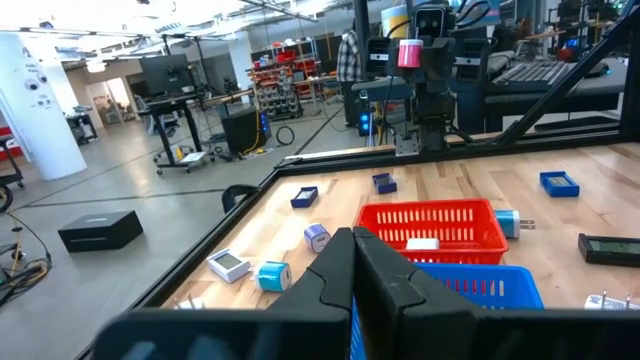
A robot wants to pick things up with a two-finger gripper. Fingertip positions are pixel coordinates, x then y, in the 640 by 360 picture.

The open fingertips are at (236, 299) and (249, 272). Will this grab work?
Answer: No

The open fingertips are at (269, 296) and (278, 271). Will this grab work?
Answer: Yes

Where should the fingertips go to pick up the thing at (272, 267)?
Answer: [[250, 276], [300, 290]]

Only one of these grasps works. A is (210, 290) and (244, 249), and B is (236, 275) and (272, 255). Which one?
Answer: A

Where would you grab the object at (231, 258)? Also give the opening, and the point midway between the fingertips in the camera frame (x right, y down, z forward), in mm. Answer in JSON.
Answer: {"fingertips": [[203, 283], [250, 252]], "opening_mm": 78, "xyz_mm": [-130, 116, 445]}

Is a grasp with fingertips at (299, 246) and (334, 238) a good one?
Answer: Yes

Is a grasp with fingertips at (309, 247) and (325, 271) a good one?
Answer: No

